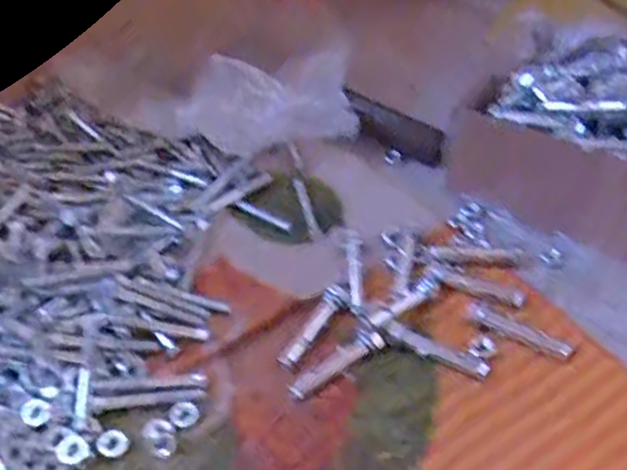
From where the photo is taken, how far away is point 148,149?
0.462m

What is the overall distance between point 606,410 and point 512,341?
5.6 centimetres

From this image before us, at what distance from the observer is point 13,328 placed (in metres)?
0.351

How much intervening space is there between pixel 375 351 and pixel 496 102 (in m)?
0.176

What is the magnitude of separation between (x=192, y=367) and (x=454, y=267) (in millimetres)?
163

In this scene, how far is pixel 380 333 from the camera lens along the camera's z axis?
35.0cm

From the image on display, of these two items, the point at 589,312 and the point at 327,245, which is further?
the point at 327,245

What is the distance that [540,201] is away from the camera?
397 mm

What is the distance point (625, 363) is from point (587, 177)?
105 millimetres

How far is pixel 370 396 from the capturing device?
1.091 ft

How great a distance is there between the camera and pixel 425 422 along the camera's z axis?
0.322 m

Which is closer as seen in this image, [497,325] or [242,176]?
[497,325]

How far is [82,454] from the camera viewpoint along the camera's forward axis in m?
0.315

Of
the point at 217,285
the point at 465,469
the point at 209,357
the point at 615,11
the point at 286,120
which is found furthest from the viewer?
the point at 615,11

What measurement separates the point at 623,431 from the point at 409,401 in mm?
107

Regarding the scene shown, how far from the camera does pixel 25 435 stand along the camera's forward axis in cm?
32.1

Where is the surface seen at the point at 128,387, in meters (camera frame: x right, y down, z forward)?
(-0.098, 0.080, 0.337)

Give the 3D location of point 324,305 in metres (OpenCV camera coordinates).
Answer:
(0.006, 0.040, 0.367)

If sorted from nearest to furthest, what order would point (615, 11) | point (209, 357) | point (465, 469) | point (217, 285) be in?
point (465, 469) < point (209, 357) < point (217, 285) < point (615, 11)

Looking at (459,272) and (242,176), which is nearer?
(459,272)

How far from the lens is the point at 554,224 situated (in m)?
0.398

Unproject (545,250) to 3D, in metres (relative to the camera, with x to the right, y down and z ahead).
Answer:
(0.142, 0.010, 0.390)

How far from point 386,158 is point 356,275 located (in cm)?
11.3
